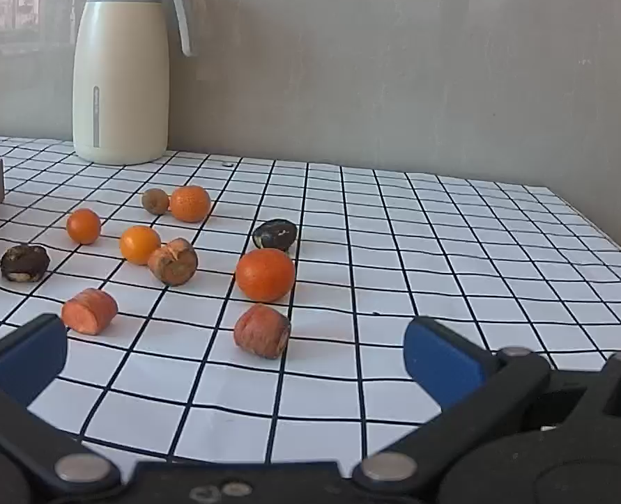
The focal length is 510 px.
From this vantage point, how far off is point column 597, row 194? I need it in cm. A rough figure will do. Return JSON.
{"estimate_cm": 78}
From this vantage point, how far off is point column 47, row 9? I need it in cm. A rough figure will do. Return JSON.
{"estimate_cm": 67}
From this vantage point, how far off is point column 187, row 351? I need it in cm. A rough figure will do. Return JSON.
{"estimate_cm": 32}
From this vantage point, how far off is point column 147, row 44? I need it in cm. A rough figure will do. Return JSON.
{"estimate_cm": 61}
